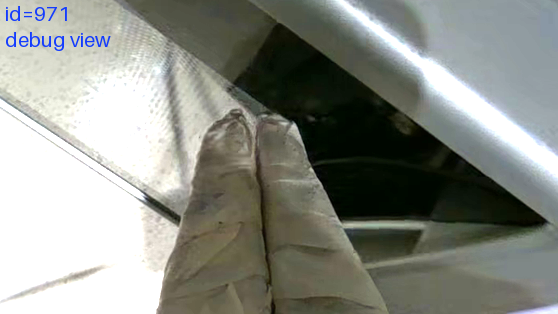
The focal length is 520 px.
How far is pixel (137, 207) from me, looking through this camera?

34.8cm

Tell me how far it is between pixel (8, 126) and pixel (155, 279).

14.3cm

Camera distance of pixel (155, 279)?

34.4cm

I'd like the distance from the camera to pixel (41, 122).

33.2cm

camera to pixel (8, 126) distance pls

32.3cm

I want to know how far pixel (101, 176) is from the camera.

34.2cm

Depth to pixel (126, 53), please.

35.7cm

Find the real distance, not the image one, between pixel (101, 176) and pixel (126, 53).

8.9cm

